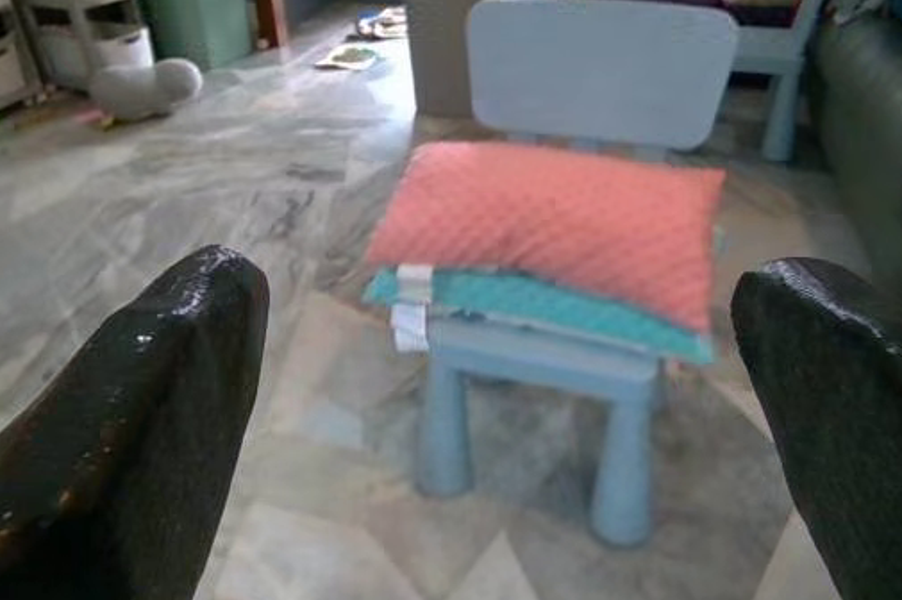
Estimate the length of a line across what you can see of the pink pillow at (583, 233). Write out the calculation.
Physical size ≈ 39.2 cm
Edge pixels: (389, 208), (711, 251)
Size in pixels = √((711 − 389)² + (251 − 208)²) = 325 px
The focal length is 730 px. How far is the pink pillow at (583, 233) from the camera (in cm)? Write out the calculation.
Depth = focal length × physical size ÷ size in pixels = 730 × 39.2 ÷ 325 = 88.0 cm
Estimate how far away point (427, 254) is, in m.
0.885
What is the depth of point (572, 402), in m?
1.206
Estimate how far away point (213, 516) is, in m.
0.085
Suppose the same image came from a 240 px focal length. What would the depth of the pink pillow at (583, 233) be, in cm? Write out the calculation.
Depth = focal length × physical size ÷ size in pixels = 240 × 39.2 ÷ 325 = 28.9 cm
